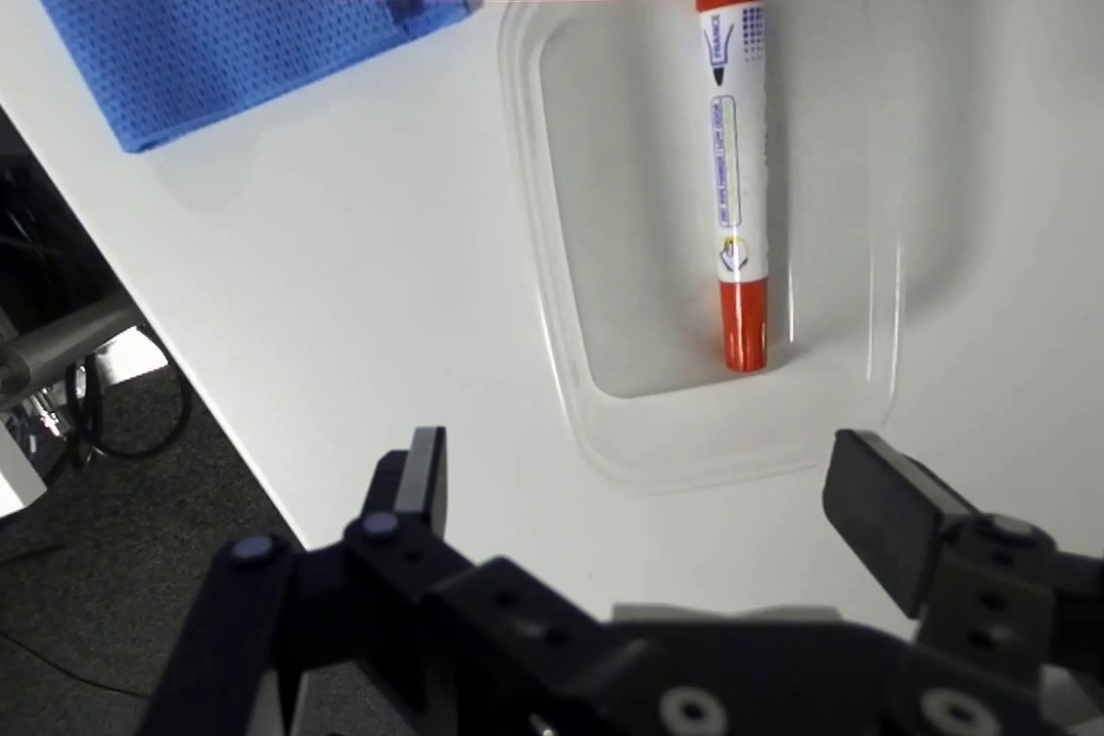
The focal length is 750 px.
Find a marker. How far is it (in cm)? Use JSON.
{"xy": [726, 49], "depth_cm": 25.0}
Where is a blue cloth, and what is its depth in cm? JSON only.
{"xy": [185, 59], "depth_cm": 25.0}
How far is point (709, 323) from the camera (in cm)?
29.9
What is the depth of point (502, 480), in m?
0.320
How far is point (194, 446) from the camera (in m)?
1.325
